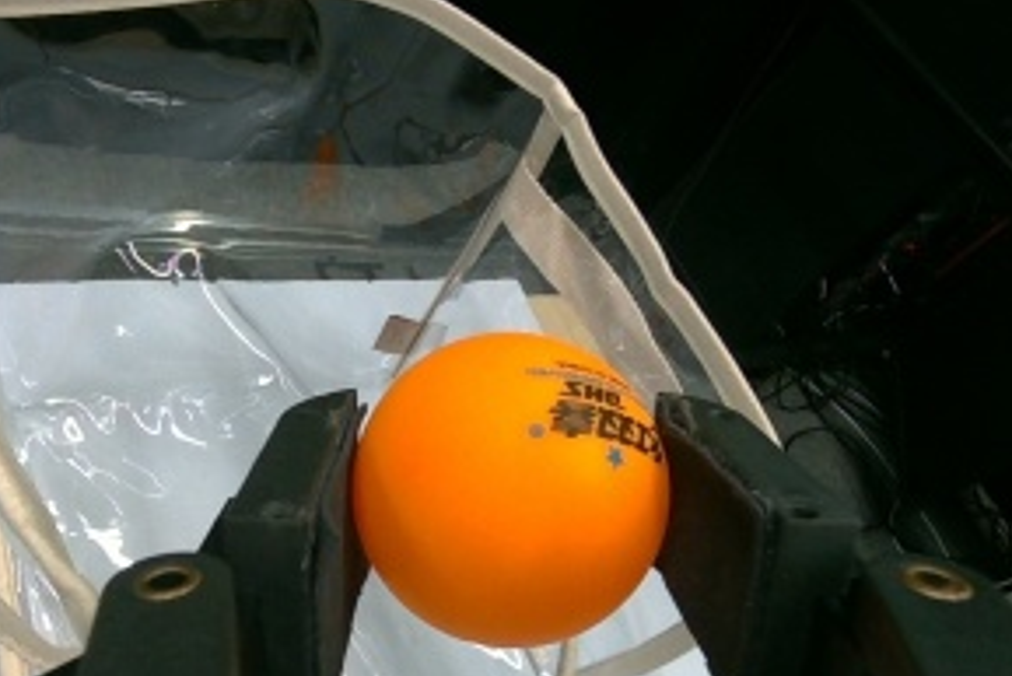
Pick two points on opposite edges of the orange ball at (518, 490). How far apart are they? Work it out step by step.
Actual size ≈ 3.7 cm
Opposite edges: (355, 490), (667, 490)
Size in pixels = 667 - 355 = 312 px
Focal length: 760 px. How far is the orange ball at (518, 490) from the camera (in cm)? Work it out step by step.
Depth = focal length · actual size / size in pixels = 760 · 3.7 / 312 = 9.0 cm
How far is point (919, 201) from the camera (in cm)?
153.5
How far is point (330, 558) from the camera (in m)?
0.08
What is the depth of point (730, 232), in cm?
144.7
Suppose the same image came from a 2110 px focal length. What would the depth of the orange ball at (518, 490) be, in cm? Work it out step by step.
Depth = focal length · actual size / size in pixels = 2110 · 3.7 / 312 = 25.0 cm
